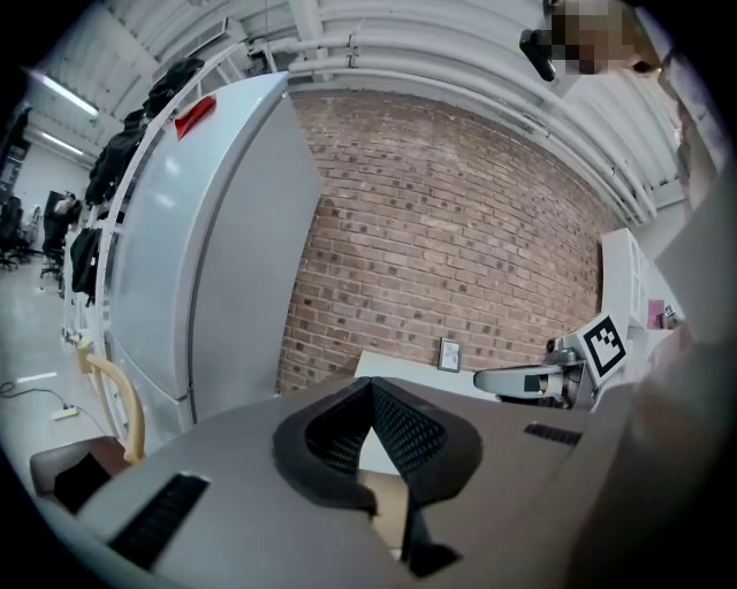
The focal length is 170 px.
Q1. For point (485, 162) and point (369, 383), whose distance to the camera is larger?
A1. point (485, 162)

Q2. Find the depth of point (344, 377). In centimeters, please.
A2. 81.2

Q3. Tell me the distance from the viewpoint to point (379, 394). In centimeters, please.
A3. 9.5

Q4. How far back from the lens is point (420, 301)? In centimeters, please.
A4. 81.4

Q5. nearer the camera? point (265, 161) or point (230, 375)
A5. point (265, 161)

